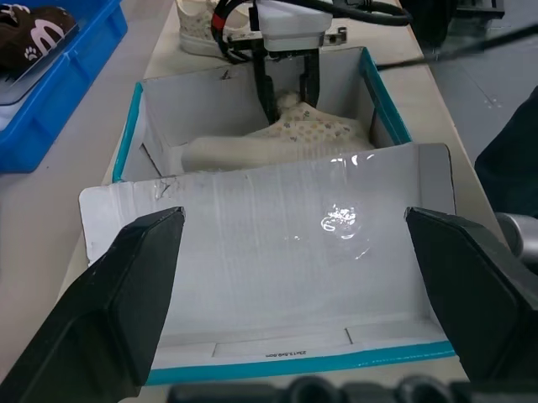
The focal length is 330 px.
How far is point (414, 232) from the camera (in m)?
0.096
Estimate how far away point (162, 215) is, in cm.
8.9
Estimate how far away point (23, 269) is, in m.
0.304
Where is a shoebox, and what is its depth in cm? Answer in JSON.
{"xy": [298, 280], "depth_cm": 22.4}
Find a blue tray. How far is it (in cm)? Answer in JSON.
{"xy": [29, 136], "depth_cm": 36.0}
